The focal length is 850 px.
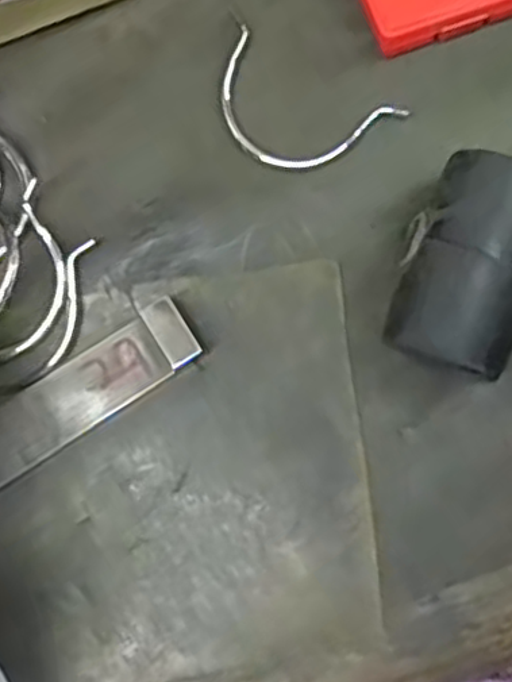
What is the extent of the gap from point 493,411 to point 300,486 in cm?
11.7

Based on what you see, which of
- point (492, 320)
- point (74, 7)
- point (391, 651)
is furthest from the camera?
point (74, 7)

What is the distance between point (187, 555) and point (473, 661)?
0.167 meters

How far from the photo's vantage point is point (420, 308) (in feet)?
1.385

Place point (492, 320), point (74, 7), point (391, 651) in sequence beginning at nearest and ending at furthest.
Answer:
point (492, 320) → point (391, 651) → point (74, 7)

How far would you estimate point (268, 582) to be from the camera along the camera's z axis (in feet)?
1.562

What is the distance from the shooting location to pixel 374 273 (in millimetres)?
494

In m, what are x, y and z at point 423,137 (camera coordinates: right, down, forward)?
(0.102, -0.125, 0.501)

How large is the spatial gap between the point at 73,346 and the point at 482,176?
0.250 metres

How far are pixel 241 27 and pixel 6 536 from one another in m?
0.325

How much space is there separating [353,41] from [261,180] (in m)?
0.106

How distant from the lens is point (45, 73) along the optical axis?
51.6 centimetres

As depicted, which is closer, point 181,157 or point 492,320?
point 492,320

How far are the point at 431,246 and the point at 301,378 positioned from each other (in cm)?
11.3

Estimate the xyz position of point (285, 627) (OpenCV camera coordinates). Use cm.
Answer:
(1.8, 15.3, 47.3)

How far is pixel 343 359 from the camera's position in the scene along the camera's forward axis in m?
0.487

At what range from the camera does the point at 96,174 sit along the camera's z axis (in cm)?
50.8

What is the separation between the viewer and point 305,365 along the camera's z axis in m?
0.489

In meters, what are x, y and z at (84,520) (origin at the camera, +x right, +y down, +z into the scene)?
(-0.093, 0.097, 0.489)

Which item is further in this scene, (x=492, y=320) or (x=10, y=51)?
(x=10, y=51)

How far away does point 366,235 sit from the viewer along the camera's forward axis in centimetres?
49.9

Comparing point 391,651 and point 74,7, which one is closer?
point 391,651

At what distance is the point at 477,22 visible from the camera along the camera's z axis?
494mm
